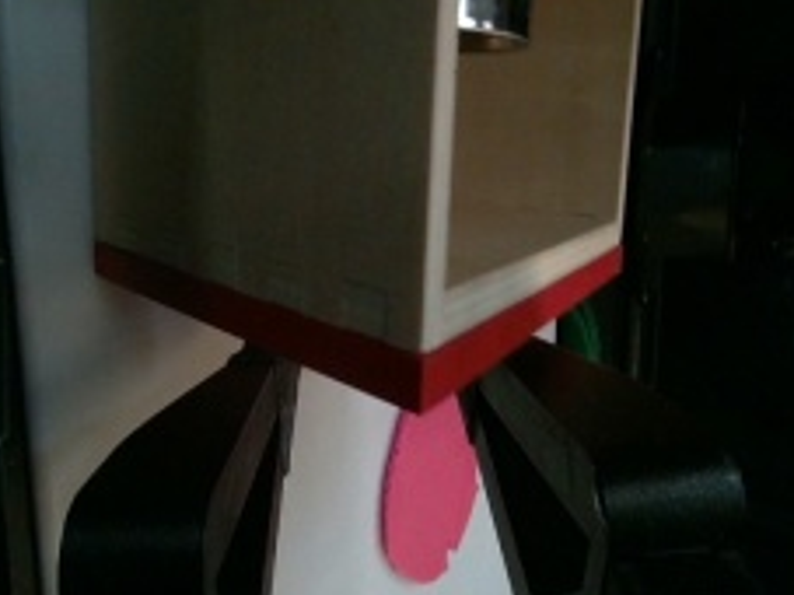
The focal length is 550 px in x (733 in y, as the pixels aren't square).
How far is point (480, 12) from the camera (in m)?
0.102
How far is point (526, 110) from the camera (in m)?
0.142
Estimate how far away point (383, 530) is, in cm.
20.2
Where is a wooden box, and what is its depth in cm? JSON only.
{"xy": [299, 155], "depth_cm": 7.6}
